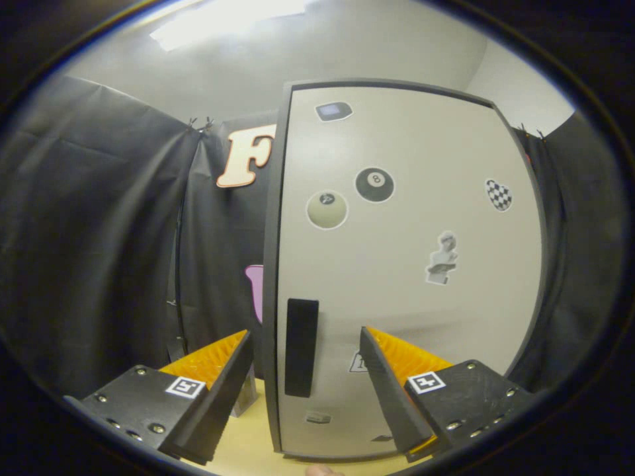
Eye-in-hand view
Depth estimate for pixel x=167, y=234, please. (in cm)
73.4 centimetres

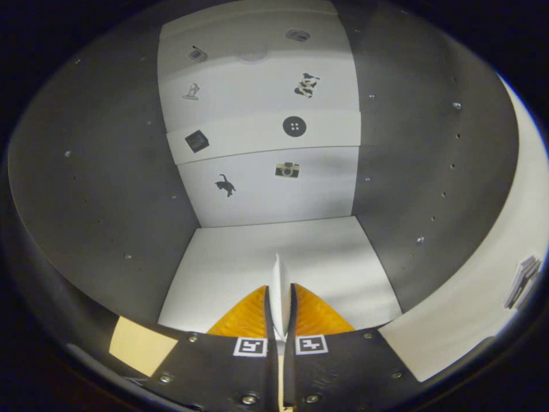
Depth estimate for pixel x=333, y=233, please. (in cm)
32.8 centimetres

